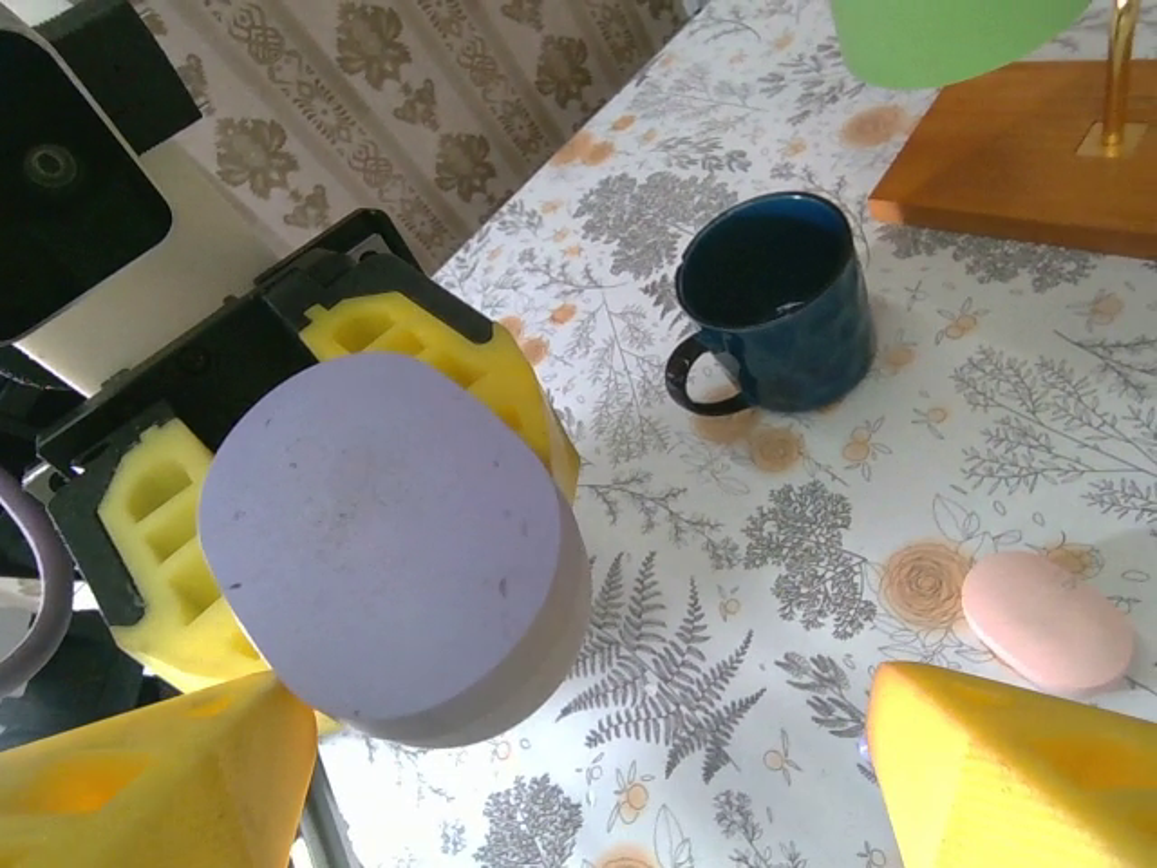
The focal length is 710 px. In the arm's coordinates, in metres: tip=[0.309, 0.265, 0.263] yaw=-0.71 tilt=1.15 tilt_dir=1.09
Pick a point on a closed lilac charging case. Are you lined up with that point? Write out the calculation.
Closed lilac charging case: at (391, 541)
Where the gripper would land, going straight down: (592, 702)
Error right in the picture: about -0.014 m
Error up in the picture: about 0.015 m
Picture right, in the arm's axes = (cos(yaw), sin(yaw)) = (cos(-0.71), sin(-0.71)) = (0.758, -0.652)
Picture up, in the arm's axes = (-sin(yaw), cos(yaw)) = (0.652, 0.758)
Move = error right * picture right + error up * picture up = -0.014 * (0.758, -0.652) + 0.015 * (0.652, 0.758) = (-0.001, 0.020) m
Goal = tip + move = (0.309, 0.265) + (-0.001, 0.020) = (0.308, 0.285) m
Distance to move = sqrt((-0.001)^2 + 0.020^2) = 0.02002 m
Lined up (within 0.02 m)? 0.02002 >= 0.02, so no
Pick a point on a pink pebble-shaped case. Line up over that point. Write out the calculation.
Pink pebble-shaped case: at (1044, 621)
Where the gripper would land, going straight down: (592, 702)
Error right in the picture: about 0.081 m
Error up in the picture: about 0.075 m
Picture right, in the arm's axes = (cos(yaw), sin(yaw)) = (cos(-0.71), sin(-0.71)) = (0.758, -0.652)
Picture up, in the arm's axes = (-sin(yaw), cos(yaw)) = (0.652, 0.758)
Move = error right * picture right + error up * picture up = 0.081 * (0.758, -0.652) + 0.075 * (0.652, 0.758) = (0.110, 0.004) m
Goal = tip + move = (0.309, 0.265) + (0.110, 0.004) = (0.419, 0.269) m
Distance to move = sqrt(0.110^2 + 0.004^2) = 0.110 m
Lined up before moving (within 0.02 m)? 0.110 >= 0.02, so no
